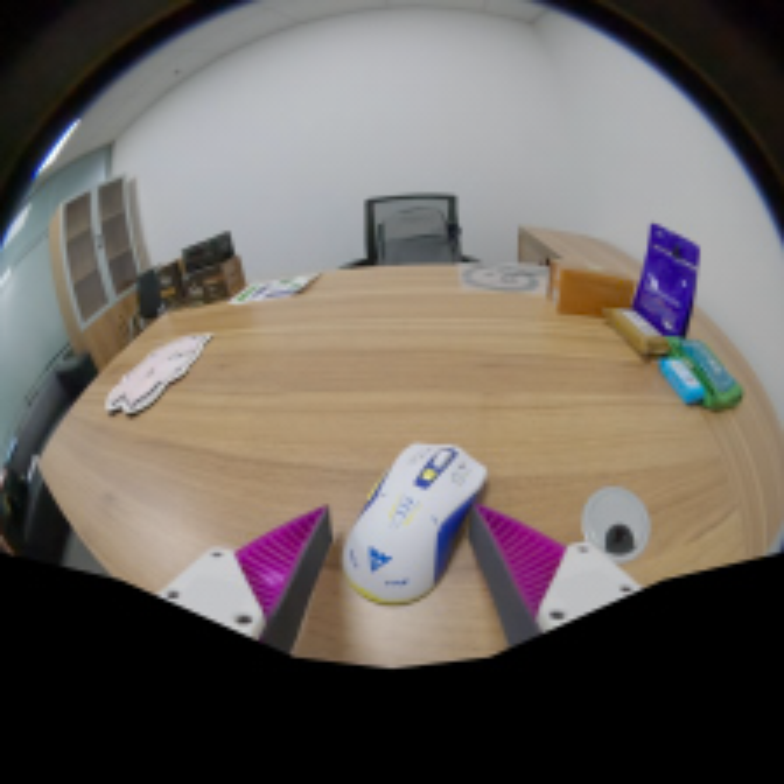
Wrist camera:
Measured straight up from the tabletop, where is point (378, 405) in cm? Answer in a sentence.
Point (378, 405) is 0.0 cm above the tabletop.
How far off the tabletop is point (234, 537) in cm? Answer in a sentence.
Relative to the tabletop, the height of point (234, 537) is 0.0 cm.
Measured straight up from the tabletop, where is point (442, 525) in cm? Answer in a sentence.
Relative to the tabletop, the height of point (442, 525) is 3.3 cm.
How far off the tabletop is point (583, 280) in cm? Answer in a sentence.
Point (583, 280) is 6.0 cm above the tabletop.
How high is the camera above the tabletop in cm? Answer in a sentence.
The lens's height over the tabletop is 19.5 cm.
